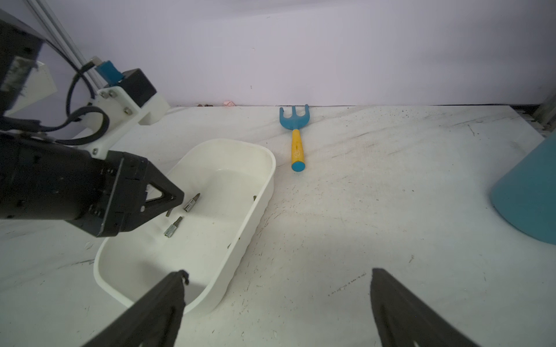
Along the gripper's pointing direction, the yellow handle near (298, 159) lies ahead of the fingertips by 265 millimeters.
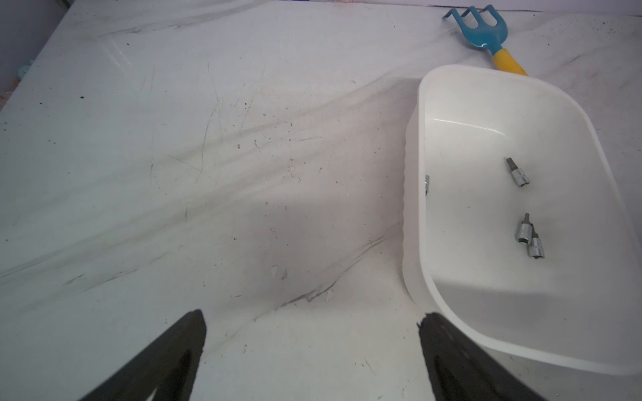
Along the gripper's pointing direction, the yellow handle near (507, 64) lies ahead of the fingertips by 294 millimeters.
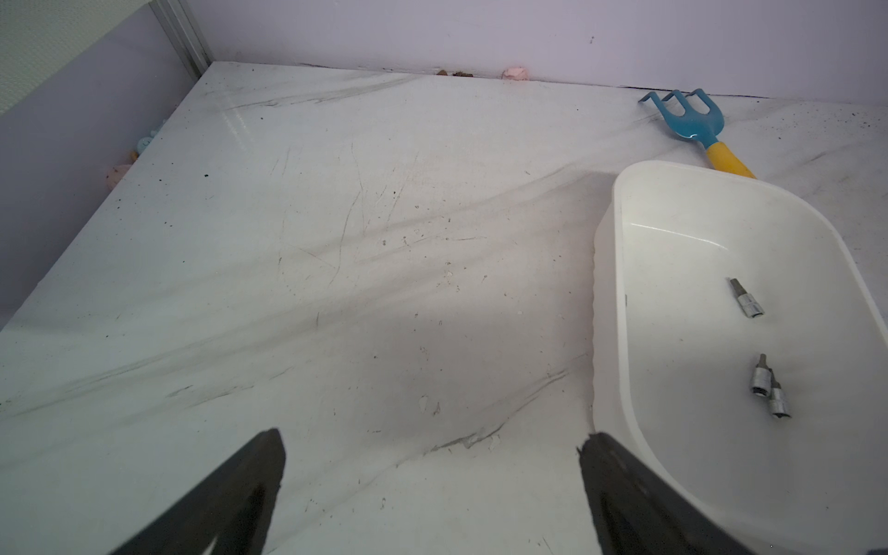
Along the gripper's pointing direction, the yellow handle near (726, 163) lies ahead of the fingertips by 289 millimeters.
